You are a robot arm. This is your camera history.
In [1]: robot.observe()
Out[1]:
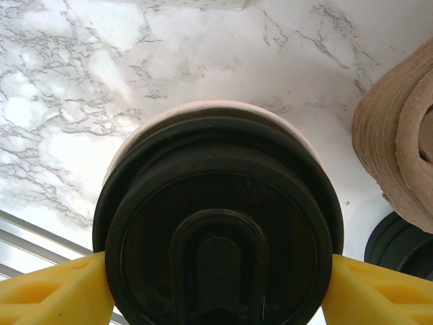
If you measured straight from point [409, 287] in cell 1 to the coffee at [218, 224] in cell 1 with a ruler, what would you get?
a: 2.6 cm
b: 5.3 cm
b: 5.3 cm

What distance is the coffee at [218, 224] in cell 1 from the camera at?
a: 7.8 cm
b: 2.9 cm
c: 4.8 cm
a: 7.8 cm

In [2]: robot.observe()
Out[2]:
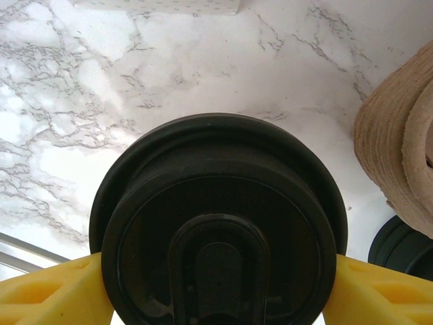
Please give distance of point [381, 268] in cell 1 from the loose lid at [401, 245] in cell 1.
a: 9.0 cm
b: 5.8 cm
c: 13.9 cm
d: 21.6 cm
c: 13.9 cm

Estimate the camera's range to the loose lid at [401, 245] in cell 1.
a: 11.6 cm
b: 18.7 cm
b: 18.7 cm

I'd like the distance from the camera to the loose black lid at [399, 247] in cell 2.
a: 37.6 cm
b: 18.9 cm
b: 18.9 cm

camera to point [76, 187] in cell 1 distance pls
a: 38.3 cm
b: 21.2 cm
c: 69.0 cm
b: 21.2 cm

